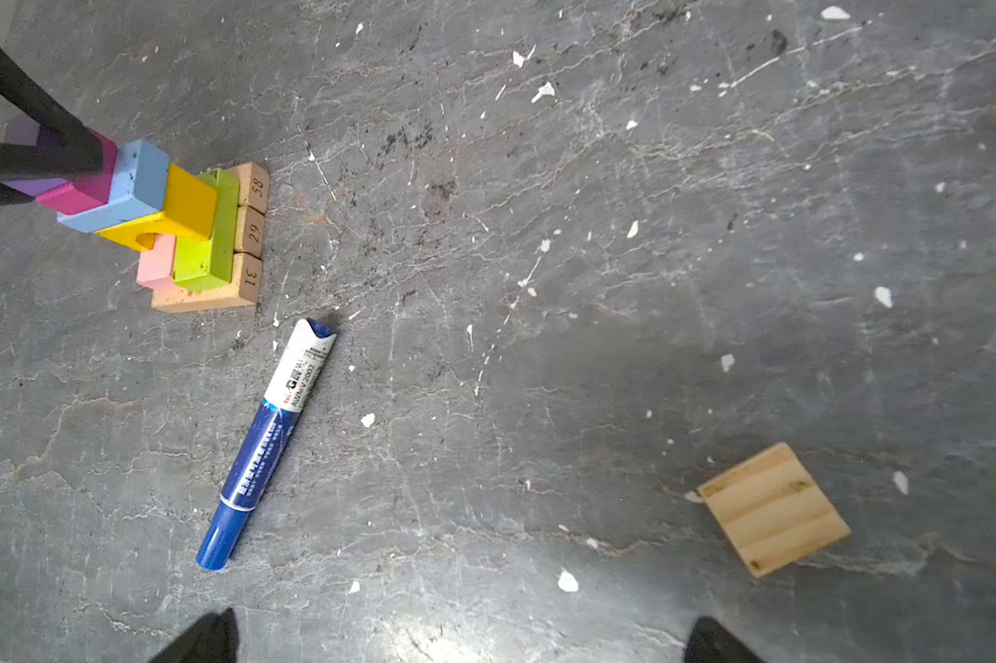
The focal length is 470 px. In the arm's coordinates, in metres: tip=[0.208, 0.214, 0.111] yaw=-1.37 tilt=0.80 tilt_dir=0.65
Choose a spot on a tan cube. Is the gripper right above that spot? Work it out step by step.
Tan cube: pixel (778, 517)
Spot straight below the gripper: (563, 564)
Offset right in the picture ≈ 0.071 m
Offset up in the picture ≈ 0.018 m
Picture right, in the arm's axes = (cos(yaw), sin(yaw)) = (cos(-1.37), sin(-1.37)) = (0.199, -0.980)
Picture up, in the arm's axes = (-sin(yaw), cos(yaw)) = (0.980, 0.199)
Move = offset right × picture right + offset up × picture up = 0.071 × (0.199, -0.980) + 0.018 × (0.980, 0.199) = (0.032, -0.066) m
Goal = tip + move = (0.208, 0.214) + (0.032, -0.066) = (0.240, 0.148) m
Length of the move = √(0.032² + (-0.066)²) = 0.073 m
Lined up (within 0.02 m)? 0.073 ≥ 0.02, so no
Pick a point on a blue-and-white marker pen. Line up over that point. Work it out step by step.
Blue-and-white marker pen: pixel (312, 338)
Spot straight below the gripper: (563, 564)
Offset right in the picture ≈ -0.113 m
Offset up in the picture ≈ 0.095 m
Picture right, in the arm's axes = (cos(yaw), sin(yaw)) = (cos(-1.37), sin(-1.37)) = (0.199, -0.980)
Picture up, in the arm's axes = (-sin(yaw), cos(yaw)) = (0.980, 0.199)
Move = offset right × picture right + offset up × picture up = -0.113 × (0.199, -0.980) + 0.095 × (0.980, 0.199) = (0.071, 0.130) m
Goal = tip + move = (0.208, 0.214) + (0.071, 0.130) = (0.279, 0.344) m
Length of the move = √(0.071² + 0.130²) = 0.148 m
Lined up to begin with (within 0.02 m)? 0.148 ≥ 0.02, so no
